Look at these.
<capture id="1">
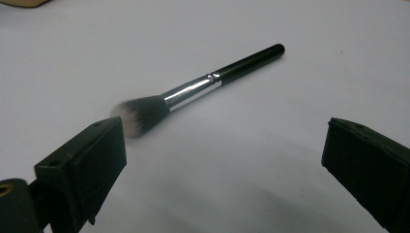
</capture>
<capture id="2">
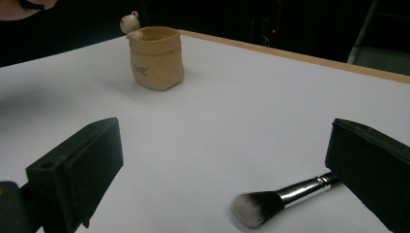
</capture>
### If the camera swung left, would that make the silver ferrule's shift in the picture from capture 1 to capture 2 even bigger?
Yes

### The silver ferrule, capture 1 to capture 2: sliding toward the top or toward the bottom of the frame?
Toward the bottom

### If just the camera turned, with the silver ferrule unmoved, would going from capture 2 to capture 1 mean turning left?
No

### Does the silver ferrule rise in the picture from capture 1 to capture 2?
No

